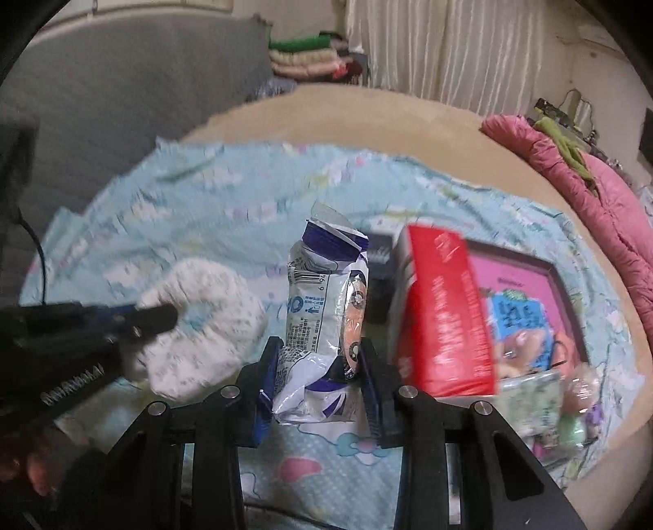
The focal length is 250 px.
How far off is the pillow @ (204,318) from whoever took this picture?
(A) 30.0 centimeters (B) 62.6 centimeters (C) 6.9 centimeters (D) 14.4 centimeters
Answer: (D)
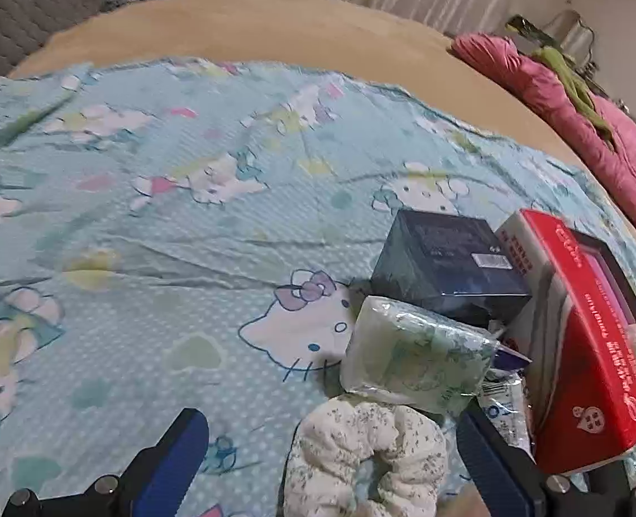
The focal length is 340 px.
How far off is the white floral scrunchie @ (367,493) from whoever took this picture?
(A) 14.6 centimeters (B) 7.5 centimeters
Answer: (A)
